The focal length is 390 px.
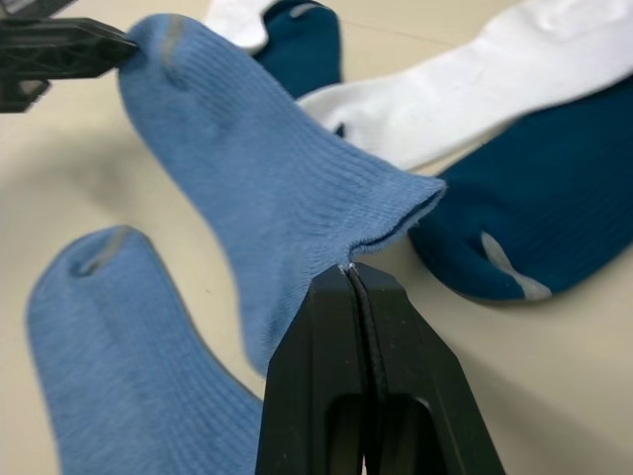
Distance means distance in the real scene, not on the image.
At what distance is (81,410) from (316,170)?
153 mm

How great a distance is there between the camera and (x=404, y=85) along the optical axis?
23.7 centimetres

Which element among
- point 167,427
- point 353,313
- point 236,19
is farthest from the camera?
point 236,19

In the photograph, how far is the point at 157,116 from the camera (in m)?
0.226

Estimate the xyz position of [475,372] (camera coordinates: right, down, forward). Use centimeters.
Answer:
(5.9, 5.0, 14.2)

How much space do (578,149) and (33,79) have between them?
298 mm

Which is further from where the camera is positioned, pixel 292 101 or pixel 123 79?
pixel 123 79

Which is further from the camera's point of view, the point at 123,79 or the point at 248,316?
the point at 123,79

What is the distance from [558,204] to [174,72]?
197mm

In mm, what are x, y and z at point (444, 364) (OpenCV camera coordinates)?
(21, 21, 63)

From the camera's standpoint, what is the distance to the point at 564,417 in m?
0.127

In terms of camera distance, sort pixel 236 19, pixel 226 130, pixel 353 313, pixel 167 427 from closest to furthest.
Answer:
pixel 353 313
pixel 167 427
pixel 226 130
pixel 236 19

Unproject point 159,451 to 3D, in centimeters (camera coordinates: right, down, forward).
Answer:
(-6.3, 8.6, 15.5)

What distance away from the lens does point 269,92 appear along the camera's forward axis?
18.6cm

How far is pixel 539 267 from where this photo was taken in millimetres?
148

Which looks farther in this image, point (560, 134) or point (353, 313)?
point (560, 134)

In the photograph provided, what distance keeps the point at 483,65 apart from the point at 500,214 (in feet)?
0.367

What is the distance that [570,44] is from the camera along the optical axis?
0.211m

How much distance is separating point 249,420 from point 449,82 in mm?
209

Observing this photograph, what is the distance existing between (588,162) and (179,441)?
0.210m

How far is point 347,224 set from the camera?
0.453ft

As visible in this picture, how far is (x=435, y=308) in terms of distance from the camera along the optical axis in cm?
16.0

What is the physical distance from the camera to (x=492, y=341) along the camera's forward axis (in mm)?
146
